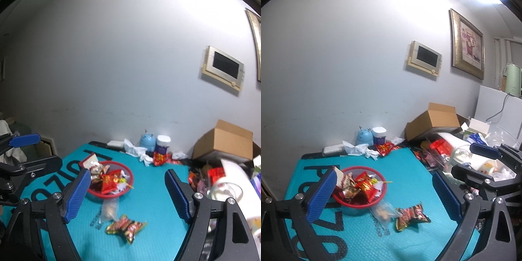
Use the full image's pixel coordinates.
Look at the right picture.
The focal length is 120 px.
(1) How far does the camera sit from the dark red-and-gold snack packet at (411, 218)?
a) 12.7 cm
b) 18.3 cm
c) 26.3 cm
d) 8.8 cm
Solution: c) 26.3 cm
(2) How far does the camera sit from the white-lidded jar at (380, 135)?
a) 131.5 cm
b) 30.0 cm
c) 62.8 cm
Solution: c) 62.8 cm
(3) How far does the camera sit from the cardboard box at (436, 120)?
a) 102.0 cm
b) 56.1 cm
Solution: b) 56.1 cm
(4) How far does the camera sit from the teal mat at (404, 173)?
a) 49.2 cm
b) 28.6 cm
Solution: a) 49.2 cm
